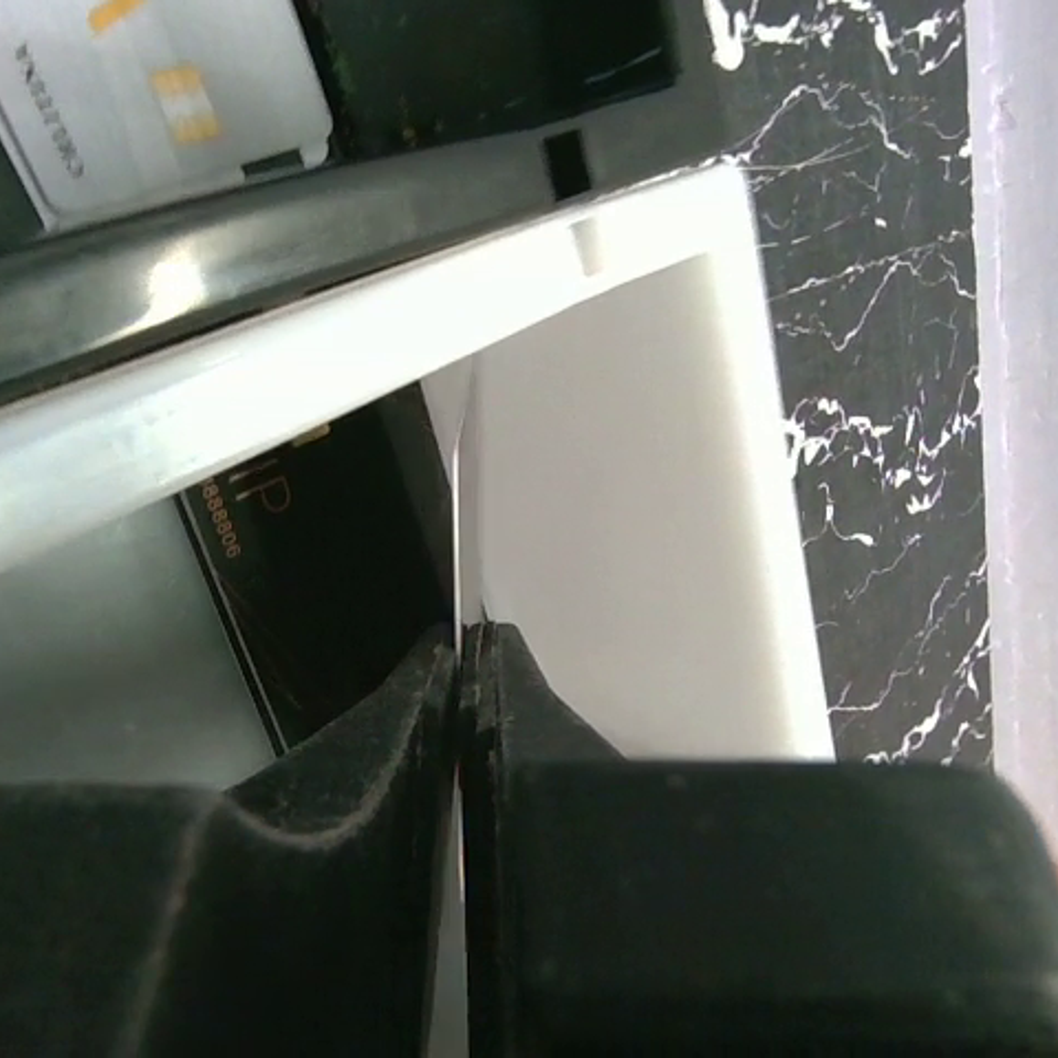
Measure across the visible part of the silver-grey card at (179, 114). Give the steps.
True size ≈ 5.4 cm
Edge pixels: (1, 114), (329, 114)
Size in the image = 329 − 1 = 328 px
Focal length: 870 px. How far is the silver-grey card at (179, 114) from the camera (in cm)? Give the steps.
Distance = focal length × true size / size in the image = 870 × 5.4 / 328 = 14.3 cm
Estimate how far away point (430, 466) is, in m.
0.175
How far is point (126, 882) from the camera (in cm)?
3.1
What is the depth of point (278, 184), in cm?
7.4
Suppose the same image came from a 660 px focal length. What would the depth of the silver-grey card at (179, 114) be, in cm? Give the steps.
Distance = focal length × true size / size in the image = 660 × 5.4 / 328 = 10.9 cm
